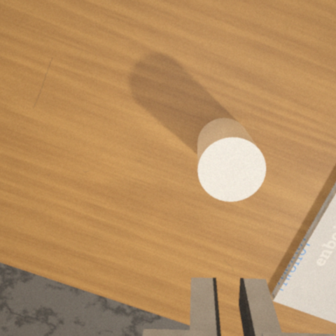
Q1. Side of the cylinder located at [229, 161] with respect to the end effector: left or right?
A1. right

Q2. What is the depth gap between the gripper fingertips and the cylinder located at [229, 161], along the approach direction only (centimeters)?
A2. 10.8

